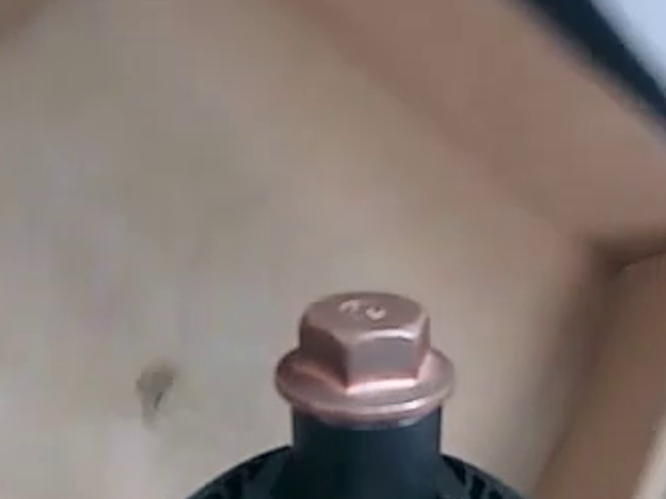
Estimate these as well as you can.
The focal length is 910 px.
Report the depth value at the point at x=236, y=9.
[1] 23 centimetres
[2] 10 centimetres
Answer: 1
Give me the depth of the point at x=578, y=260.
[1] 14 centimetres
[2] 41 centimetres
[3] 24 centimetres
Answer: 3
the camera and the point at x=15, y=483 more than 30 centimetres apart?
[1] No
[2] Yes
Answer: 1
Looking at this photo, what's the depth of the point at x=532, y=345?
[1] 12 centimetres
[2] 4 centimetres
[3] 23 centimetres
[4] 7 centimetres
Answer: 3
